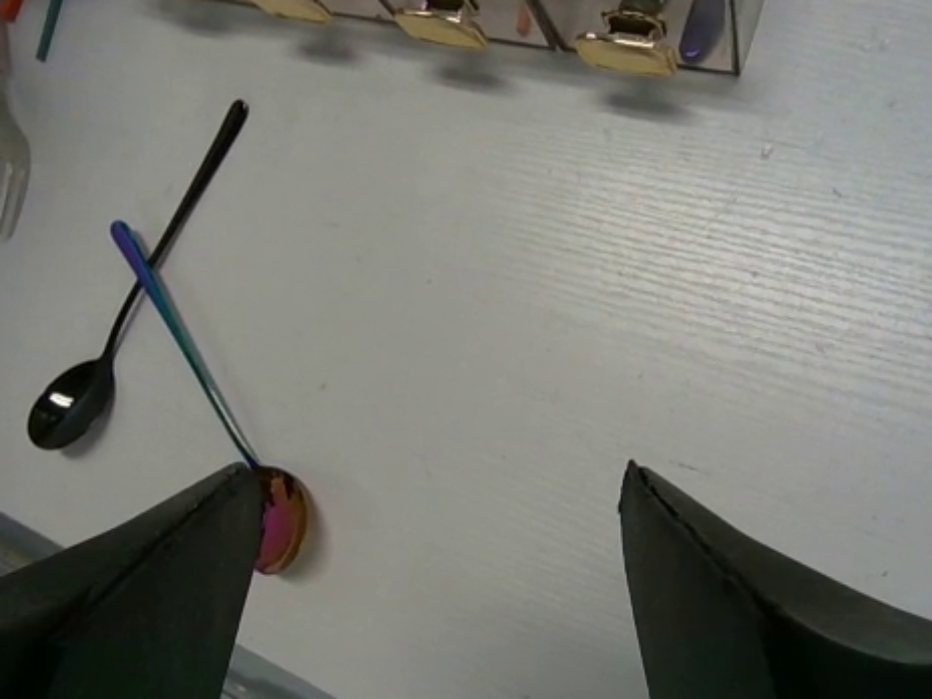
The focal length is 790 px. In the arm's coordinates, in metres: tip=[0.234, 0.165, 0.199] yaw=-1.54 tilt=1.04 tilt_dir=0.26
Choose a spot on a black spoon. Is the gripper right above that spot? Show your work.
Black spoon: at (75, 404)
Spot straight below the gripper: (624, 482)
Gap right in the image ≈ -0.281 m
Gap up in the image ≈ 0.039 m
Image right, in the arm's axes = (cos(yaw), sin(yaw)) = (cos(-1.54), sin(-1.54)) = (0.031, -1.000)
Image up, in the arm's axes = (-sin(yaw), cos(yaw)) = (1.000, 0.031)
Move = gap right × image right + gap up × image up = -0.281 × (0.031, -1.000) + 0.039 × (1.000, 0.031) = (0.030, 0.282) m
Target = tip + move = (0.234, 0.165) + (0.030, 0.282) = (0.264, 0.447) m
Length of the move = √(0.030² + 0.282²) = 0.284 m
Lined up (within 0.02 m)? 0.284 ≥ 0.02, so no
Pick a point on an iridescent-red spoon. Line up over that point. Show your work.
Iridescent-red spoon: at (201, 374)
Spot straight below the gripper: (624, 482)
Gap right in the image ≈ -0.213 m
Gap up in the image ≈ 0.054 m
Image right, in the arm's axes = (cos(yaw), sin(yaw)) = (cos(-1.54), sin(-1.54)) = (0.031, -1.000)
Image up, in the arm's axes = (-sin(yaw), cos(yaw)) = (1.000, 0.031)
Move = gap right × image right + gap up × image up = -0.213 × (0.031, -1.000) + 0.054 × (1.000, 0.031) = (0.047, 0.215) m
Target = tip + move = (0.234, 0.165) + (0.047, 0.215) = (0.281, 0.380) m
Length of the move = √(0.047² + 0.215²) = 0.220 m
Lined up before the move (within 0.02 m)? 0.220 ≥ 0.02, so no
